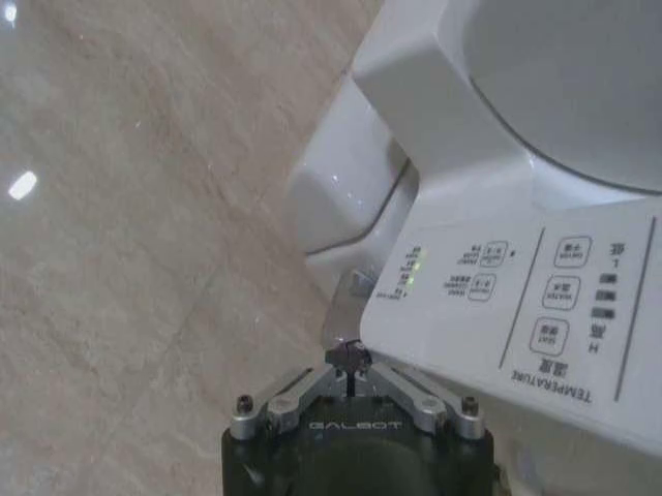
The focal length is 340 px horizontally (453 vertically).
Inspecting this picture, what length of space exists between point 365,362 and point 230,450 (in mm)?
76

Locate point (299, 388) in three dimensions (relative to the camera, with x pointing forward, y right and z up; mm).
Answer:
(137, -14, -41)

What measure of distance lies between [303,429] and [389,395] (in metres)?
0.042

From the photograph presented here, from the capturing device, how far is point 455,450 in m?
0.111

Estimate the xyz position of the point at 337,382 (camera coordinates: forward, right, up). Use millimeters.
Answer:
(155, 2, -45)

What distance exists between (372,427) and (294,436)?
28 millimetres

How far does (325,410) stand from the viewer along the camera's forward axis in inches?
5.05

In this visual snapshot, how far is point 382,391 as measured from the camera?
0.149 m

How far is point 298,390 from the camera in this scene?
13.4 cm

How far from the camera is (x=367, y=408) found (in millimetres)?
129

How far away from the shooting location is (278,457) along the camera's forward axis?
10.7cm

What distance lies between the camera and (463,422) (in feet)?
0.378

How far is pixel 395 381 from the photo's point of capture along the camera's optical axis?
0.471 ft

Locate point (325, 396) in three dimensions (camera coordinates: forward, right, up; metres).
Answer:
(0.141, -0.003, -0.045)

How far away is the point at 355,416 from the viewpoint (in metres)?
0.124
